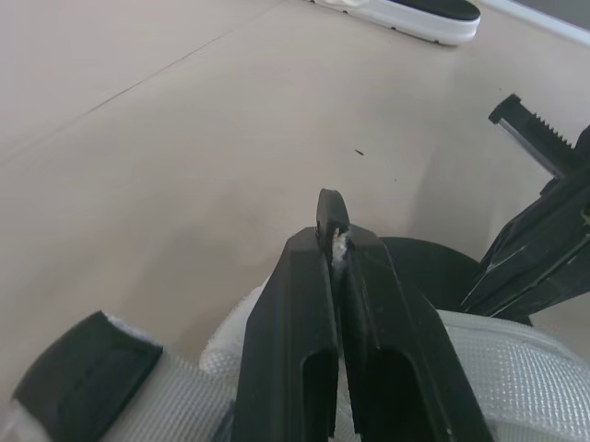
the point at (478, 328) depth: 8.7 centimetres
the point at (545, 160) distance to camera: 14.8 centimetres
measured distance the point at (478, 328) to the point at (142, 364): 7.5 centimetres
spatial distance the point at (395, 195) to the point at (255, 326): 14.7 centimetres
